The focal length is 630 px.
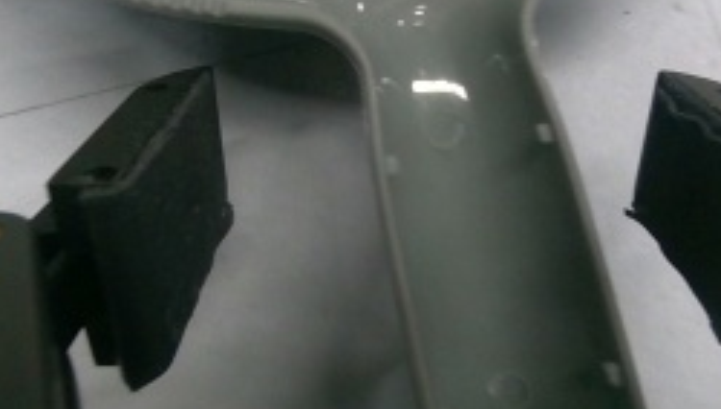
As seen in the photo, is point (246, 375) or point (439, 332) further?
point (246, 375)

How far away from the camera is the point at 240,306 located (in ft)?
0.381

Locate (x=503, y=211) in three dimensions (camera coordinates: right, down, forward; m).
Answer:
(0.021, 0.001, 0.090)

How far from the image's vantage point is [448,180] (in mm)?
92

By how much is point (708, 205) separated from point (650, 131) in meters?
0.016

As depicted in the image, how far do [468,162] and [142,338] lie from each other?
0.164ft

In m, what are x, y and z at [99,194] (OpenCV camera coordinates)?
(-0.029, -0.001, 0.072)

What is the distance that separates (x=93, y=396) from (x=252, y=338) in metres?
0.029

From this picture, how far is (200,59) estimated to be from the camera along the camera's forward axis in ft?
0.391

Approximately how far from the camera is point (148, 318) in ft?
0.258

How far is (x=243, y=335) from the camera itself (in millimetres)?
116

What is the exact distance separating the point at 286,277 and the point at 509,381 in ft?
0.160

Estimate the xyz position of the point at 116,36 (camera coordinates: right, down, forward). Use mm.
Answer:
(-46, -32, 118)

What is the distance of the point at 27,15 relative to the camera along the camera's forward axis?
11.7cm

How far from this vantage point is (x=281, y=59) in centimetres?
11.9

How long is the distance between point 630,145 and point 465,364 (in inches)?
2.50

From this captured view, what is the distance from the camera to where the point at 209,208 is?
9.7 cm

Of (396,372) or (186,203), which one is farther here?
(396,372)

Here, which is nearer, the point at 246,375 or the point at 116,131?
the point at 116,131

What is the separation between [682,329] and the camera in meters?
0.119

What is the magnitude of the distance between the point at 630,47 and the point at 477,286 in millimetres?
67
